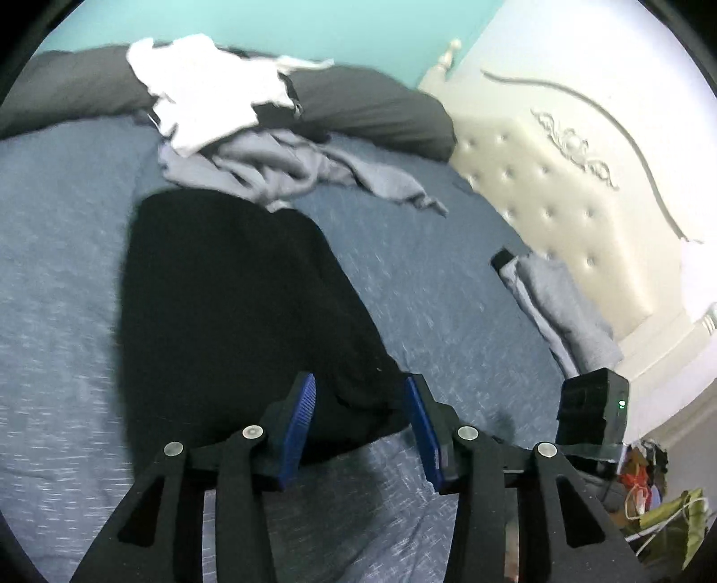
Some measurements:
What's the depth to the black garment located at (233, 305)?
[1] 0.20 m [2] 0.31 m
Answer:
[1] 0.20 m
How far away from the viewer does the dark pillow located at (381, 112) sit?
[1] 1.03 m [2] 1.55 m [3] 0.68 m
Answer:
[3] 0.68 m
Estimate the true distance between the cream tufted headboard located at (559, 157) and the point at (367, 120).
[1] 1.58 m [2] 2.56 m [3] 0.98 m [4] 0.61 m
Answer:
[4] 0.61 m
